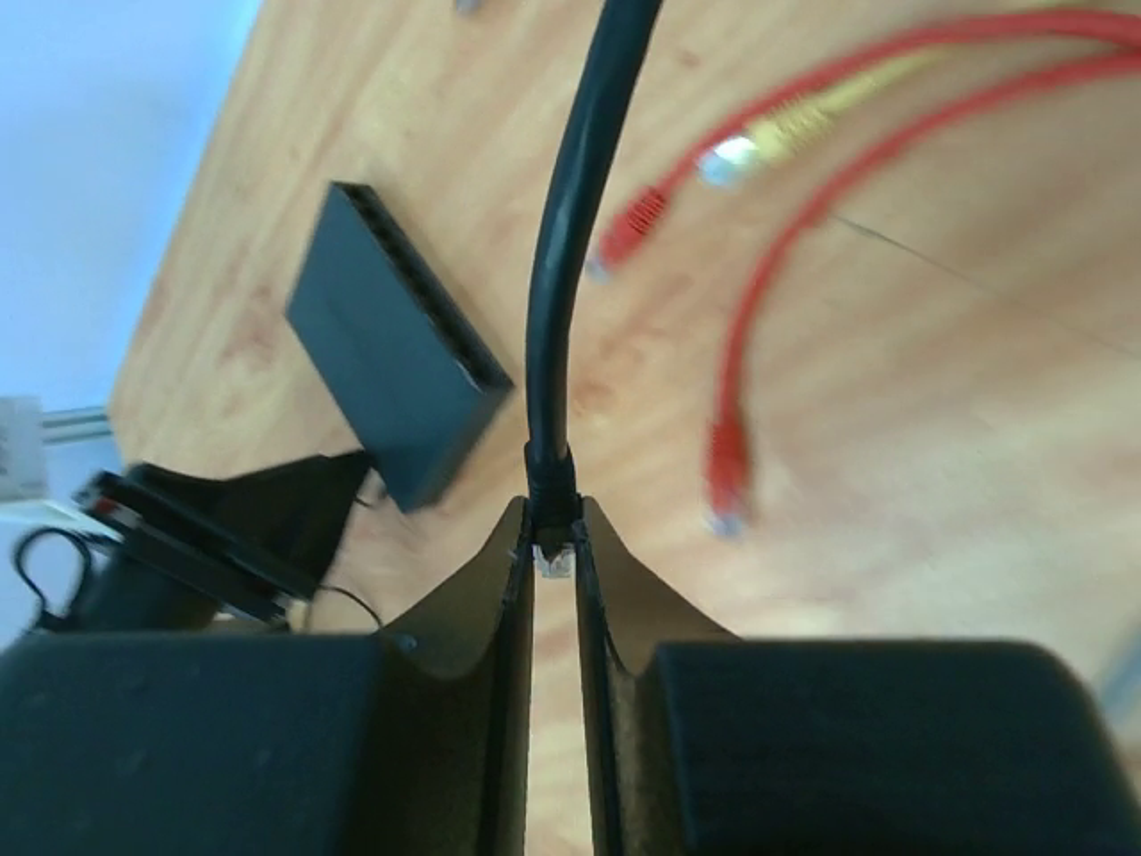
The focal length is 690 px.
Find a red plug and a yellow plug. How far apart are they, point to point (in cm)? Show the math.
Red plug: pixel (628, 230), depth ≈ 27.5 cm
Yellow plug: pixel (774, 138), depth ≈ 23.0 cm
Gap across the image ≈ 4.9 cm
Depth gap = 27.5 - 23.0 = 4.5 cm
Distance = sqrt(gap across the image^2 + depth gap^2) = sqrt(4.9^2 + 4.5^2) = 6.7 cm
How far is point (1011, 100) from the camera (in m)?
0.185
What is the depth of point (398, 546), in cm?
43.1
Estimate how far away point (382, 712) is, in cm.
3.2
